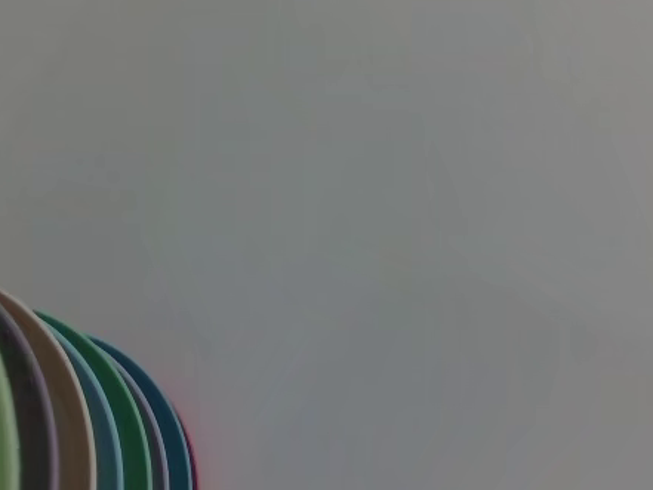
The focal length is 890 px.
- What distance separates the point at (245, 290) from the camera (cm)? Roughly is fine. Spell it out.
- Fifty-two centimetres
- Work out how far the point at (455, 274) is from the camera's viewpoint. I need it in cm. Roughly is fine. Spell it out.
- Fifty-one centimetres
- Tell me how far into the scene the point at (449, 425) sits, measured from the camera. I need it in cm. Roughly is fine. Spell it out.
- Forty-nine centimetres
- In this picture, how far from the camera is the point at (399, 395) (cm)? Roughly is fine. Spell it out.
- Fifty centimetres
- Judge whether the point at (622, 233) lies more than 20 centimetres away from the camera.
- Yes
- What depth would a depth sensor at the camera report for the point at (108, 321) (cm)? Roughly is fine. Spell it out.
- Fifty-three centimetres
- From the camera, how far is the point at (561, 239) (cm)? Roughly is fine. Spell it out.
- Fifty-one centimetres
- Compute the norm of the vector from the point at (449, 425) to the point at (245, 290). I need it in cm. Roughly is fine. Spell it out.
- Fourteen centimetres
